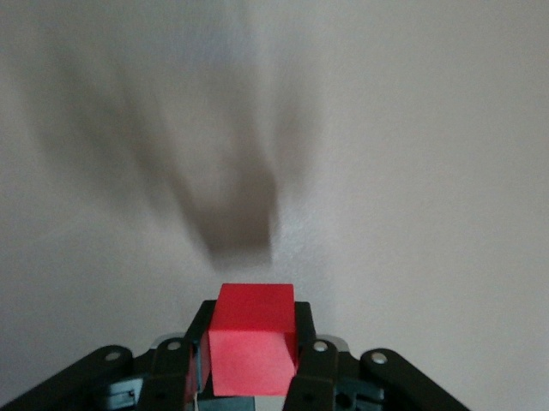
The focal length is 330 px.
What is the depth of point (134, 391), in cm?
10.5
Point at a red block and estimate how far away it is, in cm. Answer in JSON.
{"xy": [252, 340], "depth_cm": 13.2}
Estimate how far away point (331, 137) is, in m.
0.18
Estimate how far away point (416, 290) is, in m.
0.22
